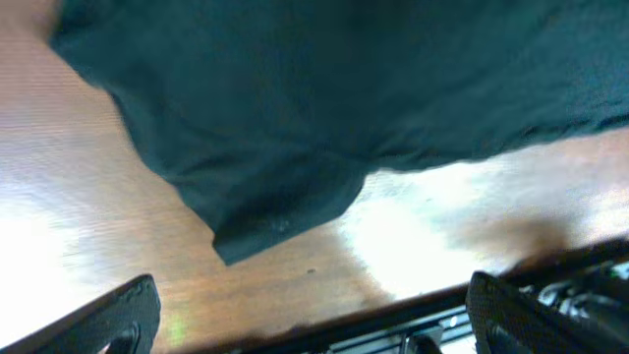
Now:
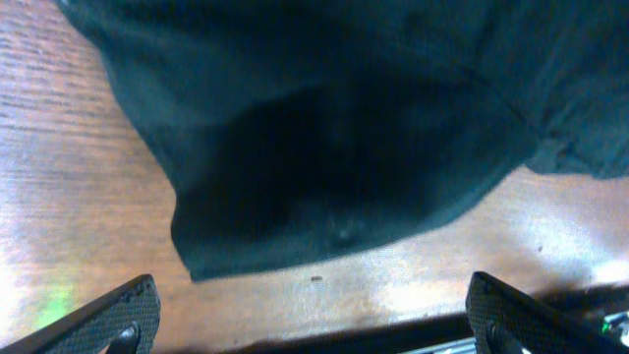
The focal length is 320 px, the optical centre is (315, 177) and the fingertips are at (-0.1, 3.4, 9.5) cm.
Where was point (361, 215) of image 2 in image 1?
[285, 218]
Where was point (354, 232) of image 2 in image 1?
[285, 227]
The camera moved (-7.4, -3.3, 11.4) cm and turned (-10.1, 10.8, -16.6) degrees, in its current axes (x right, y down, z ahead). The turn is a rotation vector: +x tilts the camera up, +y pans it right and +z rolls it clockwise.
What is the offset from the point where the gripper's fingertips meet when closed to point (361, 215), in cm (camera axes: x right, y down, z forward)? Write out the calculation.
Match in image 1: (285, 218)
Lens distortion: small
With the camera's turn undone = (285, 218) rotated by (10.1, -10.8, 16.6) degrees = (221, 143)
Shift in x = 221 - 361 = -140 px
Pixels from centre = 221 - 315 = -94 px
Depth = (focal length · move right - pixels from centre · move ahead) / shift = (320 · (-7.4) - (-94) · 11.4) / (-140) = (-2368 - (-1071.6)) / (-140) = -1296.4 / (-140) = 9.3 cm
Right of the camera = (x - centre x) · depth / focal length = (361 - 315) · 9.3 / 320 = 1.3 cm
Down from the camera = (y - centre y) · depth / focal length = (215 - 177) · 9.3 / 320 = 1.1 cm
From the fingertips = (right, down, depth) - fingertips = (1.3, 1.1, 9.3) - (-0.1, 3.4, 9.5) = (1.4, -2.3, -0.2) cm
Between the fingers? no
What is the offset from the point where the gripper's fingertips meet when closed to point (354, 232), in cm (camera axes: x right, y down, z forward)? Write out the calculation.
Match in image 1: (285, 227)
Lens distortion: small
With the camera's turn undone = (285, 227) rotated by (10.1, -10.8, 16.6) degrees = (218, 152)
Shift in x = 218 - 354 = -136 px
Pixels from centre = 218 - 315 = -97 px
Depth = (focal length · move right - pixels from centre · move ahead) / shift = (320 · (-7.4) - (-97) · 11.4) / (-136) = (-2368 - (-1105.8)) / (-136) = -1262.2 / (-136) = 9.3 cm
Right of the camera = (x - centre x) · depth / focal length = (354 - 315) · 9.3 / 320 = 1.1 cm
Down from the camera = (y - centre y) · depth / focal length = (232 - 177) · 9.3 / 320 = 1.6 cm
From the fingertips = (right, down, depth) - fingertips = (1.1, 1.6, 9.3) - (-0.1, 3.4, 9.5) = (1.2, -1.8, -0.2) cm
Between the fingers? maybe
